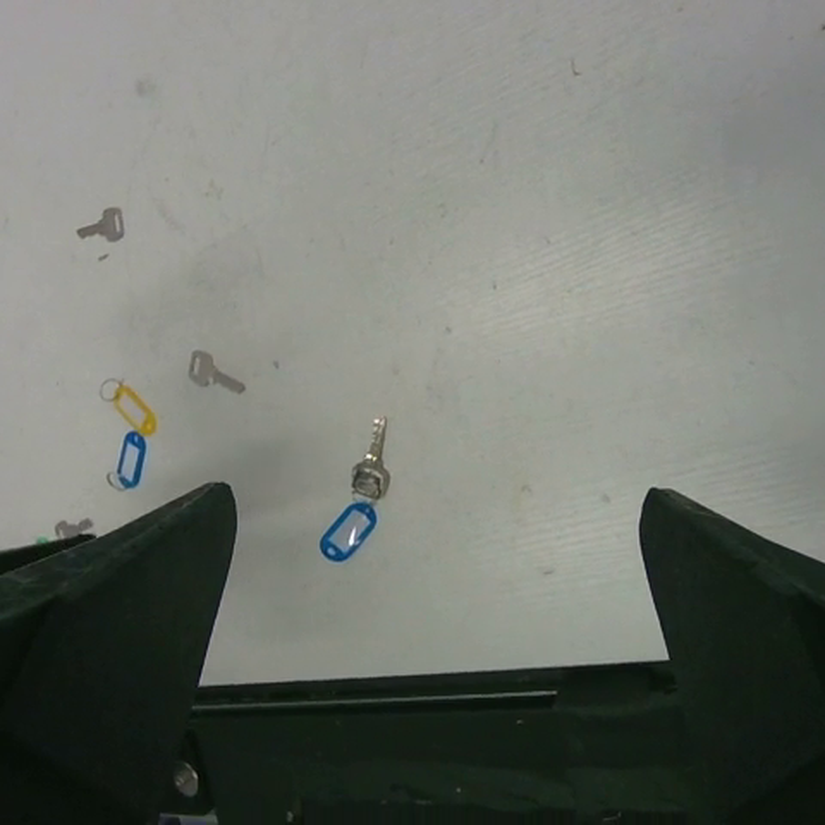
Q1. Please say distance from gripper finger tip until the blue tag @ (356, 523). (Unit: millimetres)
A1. 302

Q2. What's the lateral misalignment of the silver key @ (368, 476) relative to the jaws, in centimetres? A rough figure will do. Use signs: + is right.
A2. -5

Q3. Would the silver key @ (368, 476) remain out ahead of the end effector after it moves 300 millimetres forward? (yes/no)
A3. No.

